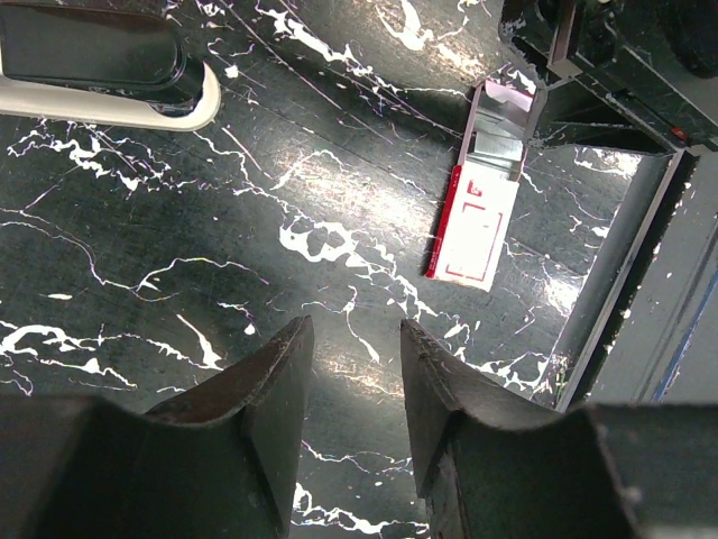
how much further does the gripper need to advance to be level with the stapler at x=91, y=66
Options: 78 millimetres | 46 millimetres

78 millimetres

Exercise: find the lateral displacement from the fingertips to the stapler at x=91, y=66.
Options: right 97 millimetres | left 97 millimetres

left 97 millimetres

